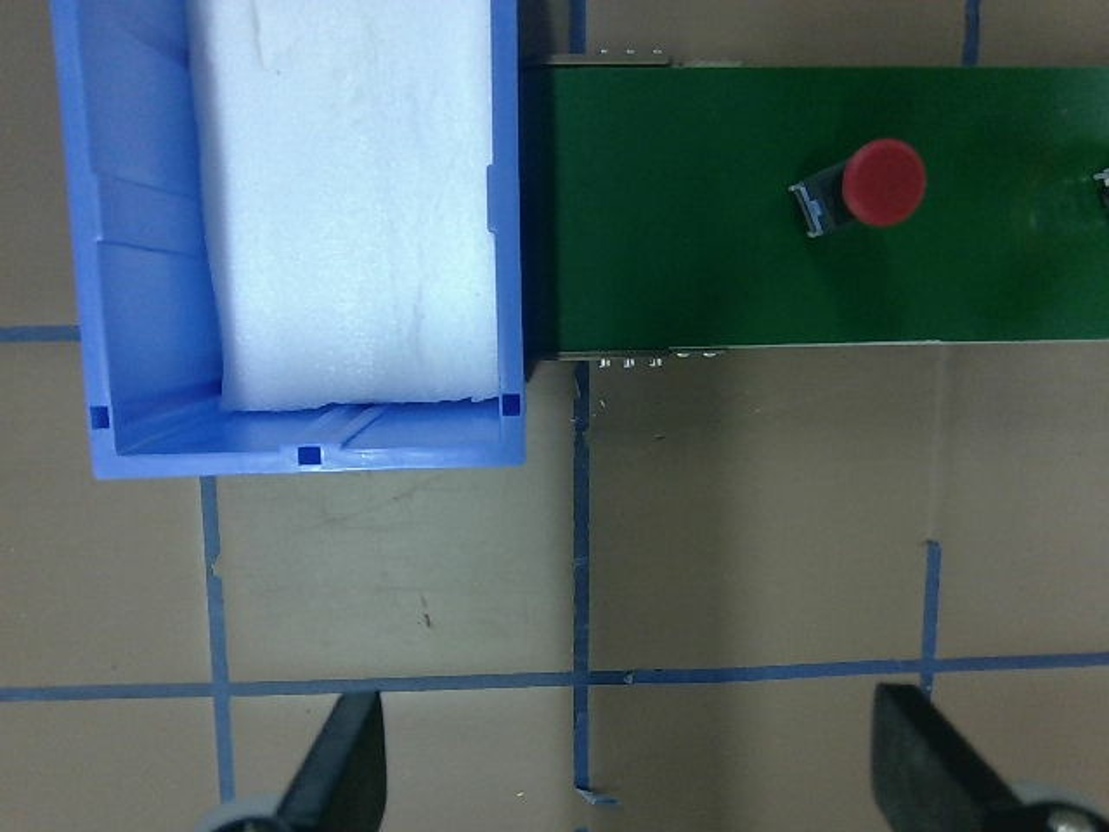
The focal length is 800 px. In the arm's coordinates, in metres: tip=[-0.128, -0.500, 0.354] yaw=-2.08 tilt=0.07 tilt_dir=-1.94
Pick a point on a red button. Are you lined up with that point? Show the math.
Red button: pixel (884, 174)
Where the gripper would land: (545, 450)
Error right in the image ≈ 0.154 m
Error up in the image ≈ 0.144 m
Image right, in the arm's axes = (cos(yaw), sin(yaw)) = (cos(-2.08), sin(-2.08)) = (-0.487, -0.873)
Image up, in the arm's axes = (-sin(yaw), cos(yaw)) = (0.873, -0.487)
Move = error right × image right + error up × image up = 0.154 × (-0.487, -0.873) + 0.144 × (0.873, -0.487) = (0.051, -0.205) m
Goal = tip + move = (-0.128, -0.500) + (0.051, -0.205) = (-0.077, -0.705) m
Distance to move = √(0.051² + (-0.205)²) = 0.211 m
Lined up (within 0.02 m)? 0.211 ≥ 0.02, so no
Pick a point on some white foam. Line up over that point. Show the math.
White foam: pixel (343, 111)
Where the gripper would land: (545, 450)
Error right in the image ≈ -0.110 m
Error up in the image ≈ 0.203 m
Image right, in the arm's axes = (cos(yaw), sin(yaw)) = (cos(-2.08), sin(-2.08)) = (-0.487, -0.873)
Image up, in the arm's axes = (-sin(yaw), cos(yaw)) = (0.873, -0.487)
Move = error right × image right + error up × image up = -0.110 × (-0.487, -0.873) + 0.203 × (0.873, -0.487) = (0.231, -0.003) m
Goal = tip + move = (-0.128, -0.500) + (0.231, -0.003) = (0.103, -0.503) m
Distance to move = √(0.231² + (-0.003)²) = 0.231 m
Lined up to begin with (within 0.02 m)? 0.231 ≥ 0.02, so no
